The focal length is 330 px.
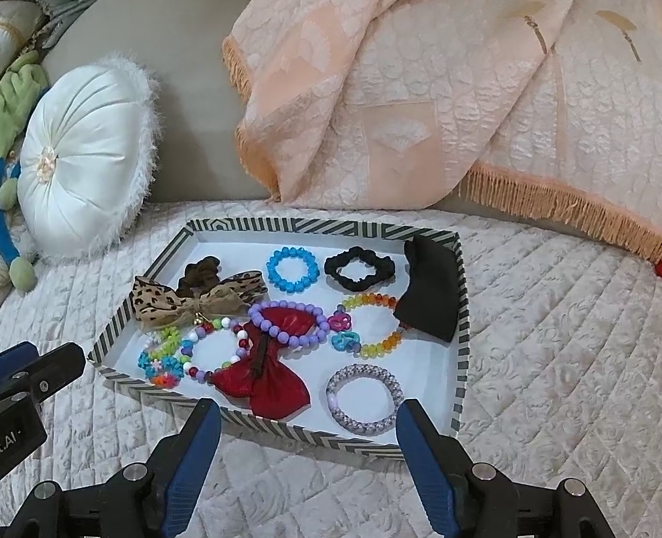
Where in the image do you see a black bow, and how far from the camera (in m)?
[430,289], 0.278 m

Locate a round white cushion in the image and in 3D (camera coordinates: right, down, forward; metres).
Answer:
(85, 154), at (-0.369, -0.197, 0.392)

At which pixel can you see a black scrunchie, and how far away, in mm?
[359, 266], 355 mm

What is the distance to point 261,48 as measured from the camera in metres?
0.396

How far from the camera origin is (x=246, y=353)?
275mm

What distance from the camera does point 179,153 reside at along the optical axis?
530 mm

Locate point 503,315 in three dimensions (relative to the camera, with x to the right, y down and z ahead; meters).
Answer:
(0.169, 0.039, 0.290)

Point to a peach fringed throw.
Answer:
(462, 73)

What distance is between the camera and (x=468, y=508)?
0.060 meters

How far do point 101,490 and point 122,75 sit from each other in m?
0.598

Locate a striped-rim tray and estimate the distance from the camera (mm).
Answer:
[462, 316], 258 mm

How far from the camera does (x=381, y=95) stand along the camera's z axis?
0.370 meters

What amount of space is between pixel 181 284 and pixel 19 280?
0.421 m

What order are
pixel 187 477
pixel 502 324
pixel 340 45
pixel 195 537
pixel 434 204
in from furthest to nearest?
pixel 434 204
pixel 340 45
pixel 502 324
pixel 195 537
pixel 187 477

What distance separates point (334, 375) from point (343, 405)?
0.024 m

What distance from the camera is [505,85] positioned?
293mm

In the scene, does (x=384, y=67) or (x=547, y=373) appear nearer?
(x=547, y=373)

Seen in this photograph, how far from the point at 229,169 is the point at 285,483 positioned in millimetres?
486

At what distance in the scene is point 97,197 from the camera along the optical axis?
1.352 feet

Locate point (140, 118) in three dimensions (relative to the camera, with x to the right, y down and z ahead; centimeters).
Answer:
(-28.6, -24.8, 42.1)

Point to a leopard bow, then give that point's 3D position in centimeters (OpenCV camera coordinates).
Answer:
(188, 299), at (-14.3, 2.8, 31.2)

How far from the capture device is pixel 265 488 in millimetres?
192

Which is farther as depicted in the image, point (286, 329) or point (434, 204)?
point (434, 204)
